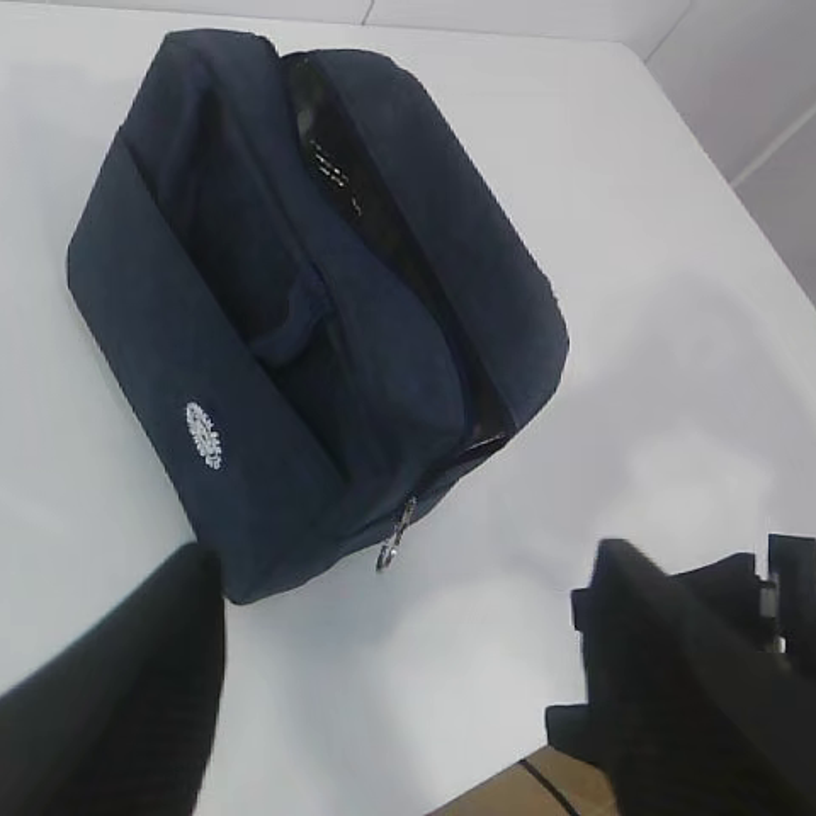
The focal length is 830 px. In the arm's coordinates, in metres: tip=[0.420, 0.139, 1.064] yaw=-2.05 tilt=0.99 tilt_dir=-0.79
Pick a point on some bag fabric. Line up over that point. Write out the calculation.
Bag fabric: at (320, 313)
Where the gripper would land: (91, 793)
Gap right in the image ≈ 0.026 m
Gap up in the image ≈ 0.142 m
Image right, in the arm's axes = (cos(yaw), sin(yaw)) = (cos(-2.05), sin(-2.05)) = (-0.461, -0.887)
Image up, in the arm's axes = (-sin(yaw), cos(yaw)) = (0.887, -0.461)
Move = gap right × image right + gap up × image up = 0.026 × (-0.461, -0.887) + 0.142 × (0.887, -0.461) = (0.114, -0.089) m
Target = tip + move = (0.420, 0.139) + (0.114, -0.089) = (0.534, 0.050) m
Distance to move = √(0.114² + (-0.089)²) = 0.145 m
Lined up before the move (within 0.02 m)? 0.145 ≥ 0.02, so no
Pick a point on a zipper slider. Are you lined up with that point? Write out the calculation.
Zipper slider: at (388, 551)
Where the gripper would land: (91, 793)
Gap right in the image ≈ 0.119 m
Gap up in the image ≈ 0.113 m
Image right, in the arm's axes = (cos(yaw), sin(yaw)) = (cos(-2.05), sin(-2.05)) = (-0.461, -0.887)
Image up, in the arm's axes = (-sin(yaw), cos(yaw)) = (0.887, -0.461)
Move = gap right × image right + gap up × image up = 0.119 × (-0.461, -0.887) + 0.113 × (0.887, -0.461) = (0.045, -0.158) m
Target = tip + move = (0.420, 0.139) + (0.045, -0.158) = (0.465, -0.019) m
Distance to move = √(0.045² + (-0.158)²) = 0.164 m
Lined up (within 0.02 m)? 0.164 ≥ 0.02, so no
